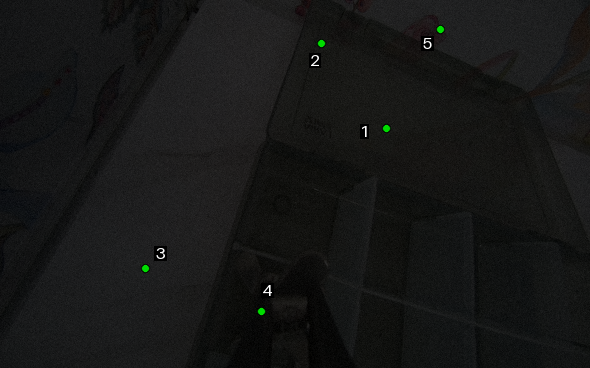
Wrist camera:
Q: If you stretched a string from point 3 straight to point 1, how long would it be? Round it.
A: Just about 9 inches.
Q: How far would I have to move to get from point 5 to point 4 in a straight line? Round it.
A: Estimated: 13 inches.
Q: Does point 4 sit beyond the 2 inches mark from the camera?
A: yes
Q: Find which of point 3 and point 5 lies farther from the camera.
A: The farther one is point 5.
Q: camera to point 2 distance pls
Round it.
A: 9 inches or so.
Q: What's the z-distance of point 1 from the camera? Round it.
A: Approximately 8 inches.
